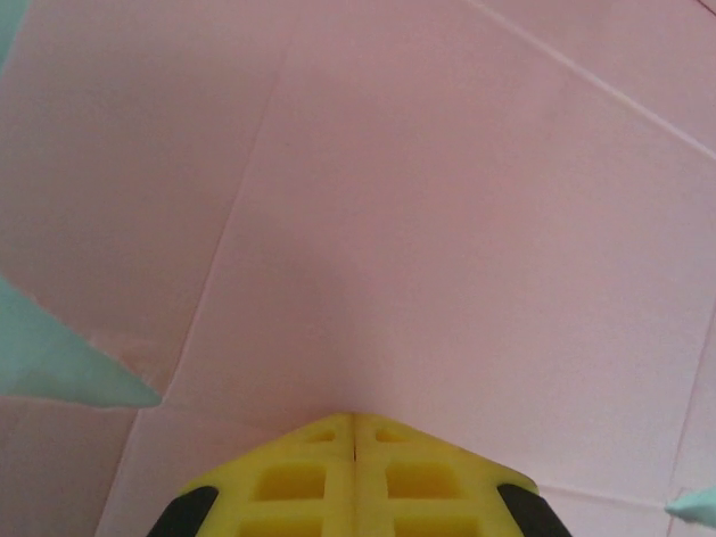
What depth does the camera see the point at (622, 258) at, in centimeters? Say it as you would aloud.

twelve centimetres

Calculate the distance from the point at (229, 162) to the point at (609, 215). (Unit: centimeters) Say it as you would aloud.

ten centimetres

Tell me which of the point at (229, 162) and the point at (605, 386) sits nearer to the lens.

the point at (229, 162)

